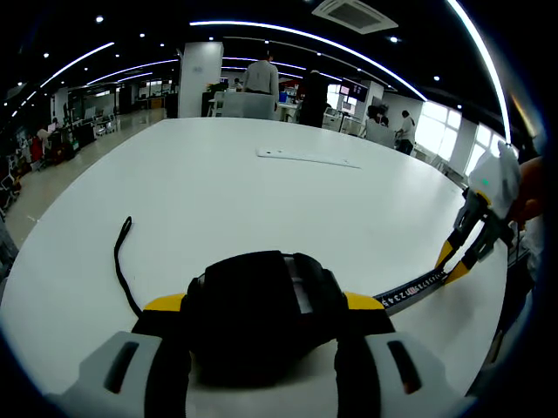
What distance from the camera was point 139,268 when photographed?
0.138 metres

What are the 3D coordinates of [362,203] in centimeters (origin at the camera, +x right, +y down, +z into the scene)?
(16.6, -1.8, 30.7)

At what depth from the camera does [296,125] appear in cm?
90.4

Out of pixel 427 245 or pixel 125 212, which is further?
pixel 427 245

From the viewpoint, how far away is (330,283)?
81mm

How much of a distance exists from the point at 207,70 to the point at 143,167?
5740 mm

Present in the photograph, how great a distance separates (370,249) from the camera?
0.692 feet

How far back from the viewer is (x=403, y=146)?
3.050 meters

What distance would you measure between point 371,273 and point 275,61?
7.162m

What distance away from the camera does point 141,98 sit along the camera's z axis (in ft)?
12.541

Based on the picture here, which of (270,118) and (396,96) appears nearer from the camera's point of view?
(270,118)

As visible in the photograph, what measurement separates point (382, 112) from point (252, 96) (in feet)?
11.564

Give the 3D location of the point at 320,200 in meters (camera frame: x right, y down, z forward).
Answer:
(0.078, -0.020, 0.288)

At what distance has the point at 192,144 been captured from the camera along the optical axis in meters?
0.433

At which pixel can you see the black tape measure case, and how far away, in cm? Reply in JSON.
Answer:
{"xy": [261, 309], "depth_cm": 5.9}

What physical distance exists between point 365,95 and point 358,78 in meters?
3.650

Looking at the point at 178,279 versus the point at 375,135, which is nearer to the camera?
the point at 178,279

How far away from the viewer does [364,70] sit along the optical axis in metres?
4.000

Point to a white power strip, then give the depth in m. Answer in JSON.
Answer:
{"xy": [305, 157], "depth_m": 0.454}
